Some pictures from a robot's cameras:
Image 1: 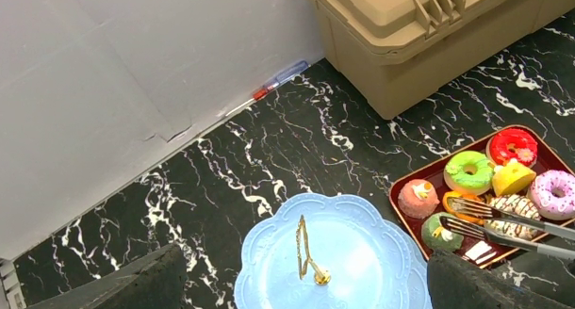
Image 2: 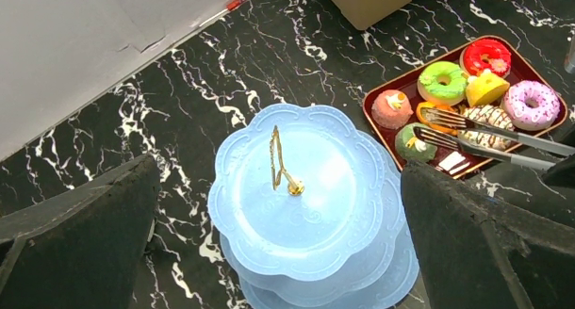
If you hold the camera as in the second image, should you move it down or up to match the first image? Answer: Up.
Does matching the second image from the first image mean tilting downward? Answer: Yes.
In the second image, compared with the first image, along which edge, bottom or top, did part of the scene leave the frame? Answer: Top.
